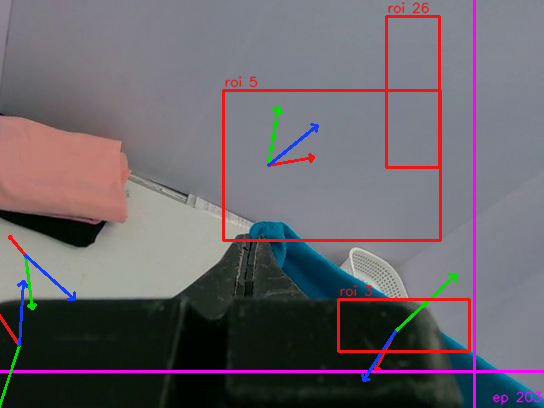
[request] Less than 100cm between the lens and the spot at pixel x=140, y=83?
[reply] yes
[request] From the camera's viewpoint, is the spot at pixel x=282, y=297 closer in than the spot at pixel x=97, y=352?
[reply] no
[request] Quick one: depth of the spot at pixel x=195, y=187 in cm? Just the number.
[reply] 90.1
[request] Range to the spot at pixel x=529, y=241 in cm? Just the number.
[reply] 84.3
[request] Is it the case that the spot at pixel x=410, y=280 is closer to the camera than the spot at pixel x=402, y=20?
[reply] no
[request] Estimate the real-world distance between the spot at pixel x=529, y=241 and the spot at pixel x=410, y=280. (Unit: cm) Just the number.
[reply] 34.7
